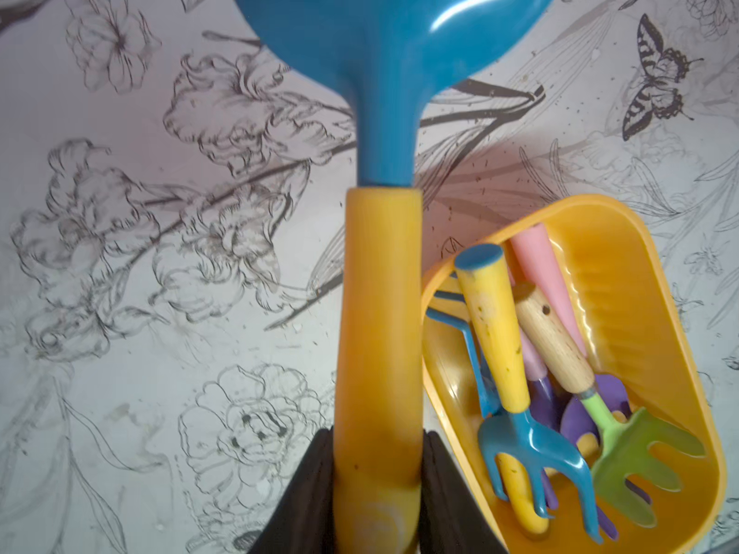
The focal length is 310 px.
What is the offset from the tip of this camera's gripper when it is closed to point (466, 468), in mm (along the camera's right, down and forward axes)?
(62, 70, 110)

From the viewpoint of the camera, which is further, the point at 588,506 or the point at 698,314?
the point at 698,314

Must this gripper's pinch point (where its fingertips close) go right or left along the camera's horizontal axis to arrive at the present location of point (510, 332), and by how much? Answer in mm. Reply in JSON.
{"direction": "right", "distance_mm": 73}

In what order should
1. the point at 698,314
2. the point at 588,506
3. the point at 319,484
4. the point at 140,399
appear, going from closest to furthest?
the point at 319,484 < the point at 588,506 < the point at 140,399 < the point at 698,314

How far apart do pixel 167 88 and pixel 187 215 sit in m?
0.08

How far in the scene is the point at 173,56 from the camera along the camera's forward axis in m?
0.21

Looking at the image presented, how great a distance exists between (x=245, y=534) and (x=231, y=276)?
0.625ft

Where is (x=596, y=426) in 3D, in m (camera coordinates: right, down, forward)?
(0.170, 0.105, 0.228)

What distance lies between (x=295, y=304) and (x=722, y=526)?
17.66 inches

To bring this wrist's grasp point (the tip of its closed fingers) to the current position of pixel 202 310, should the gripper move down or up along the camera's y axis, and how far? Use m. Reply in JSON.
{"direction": "up", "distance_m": 0.026}

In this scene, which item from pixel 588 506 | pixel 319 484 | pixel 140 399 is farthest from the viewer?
pixel 140 399

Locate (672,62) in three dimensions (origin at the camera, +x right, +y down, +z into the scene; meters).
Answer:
(0.248, -0.164, 0.243)

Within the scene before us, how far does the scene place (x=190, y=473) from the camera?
0.24 meters

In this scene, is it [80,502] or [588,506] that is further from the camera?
[80,502]

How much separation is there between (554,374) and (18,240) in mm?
378

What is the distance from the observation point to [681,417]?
8.45 inches

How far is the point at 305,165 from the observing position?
8.92 inches

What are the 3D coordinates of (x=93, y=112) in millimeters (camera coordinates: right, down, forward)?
(-184, -103, 212)

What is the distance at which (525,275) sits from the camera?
0.740 feet

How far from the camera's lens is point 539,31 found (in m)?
0.23

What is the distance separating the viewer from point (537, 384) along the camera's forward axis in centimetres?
23.3

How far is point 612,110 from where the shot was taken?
9.56 inches

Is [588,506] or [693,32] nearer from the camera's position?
[588,506]

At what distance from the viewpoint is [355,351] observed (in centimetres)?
6.8

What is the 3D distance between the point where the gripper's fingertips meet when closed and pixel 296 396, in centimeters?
16.2

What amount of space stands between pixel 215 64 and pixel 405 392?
24.6 centimetres

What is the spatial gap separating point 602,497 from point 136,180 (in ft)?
1.31
